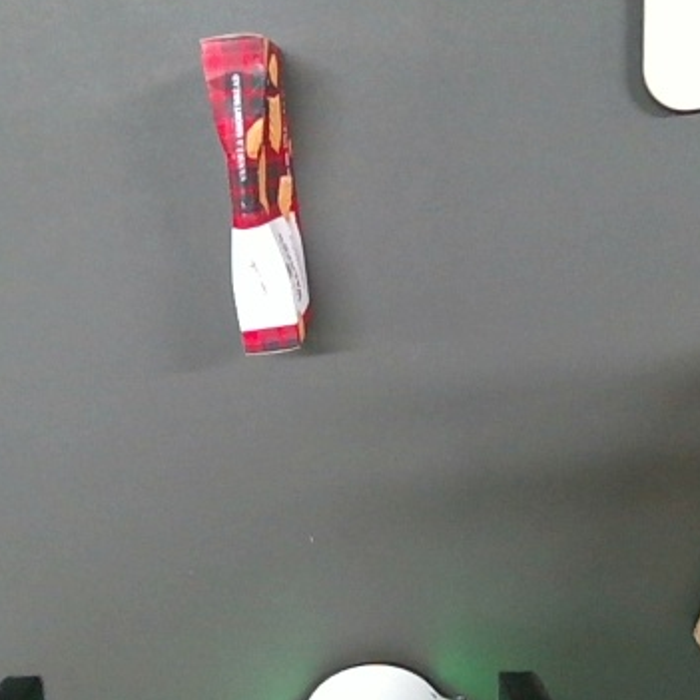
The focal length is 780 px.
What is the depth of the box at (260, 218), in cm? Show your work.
Actual size ~ 20.9 cm
Endpoints: (238, 34), (277, 352)
Size in the image = sqrt((277 - 238)**2 + (352 - 34)**2) = 320 px
Distance from the camera = focal length * actual size / size in the image = 780 * 20.9 / 320 = 50.9 cm
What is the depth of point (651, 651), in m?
0.767
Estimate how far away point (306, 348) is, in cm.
66.4
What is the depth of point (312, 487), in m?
0.712
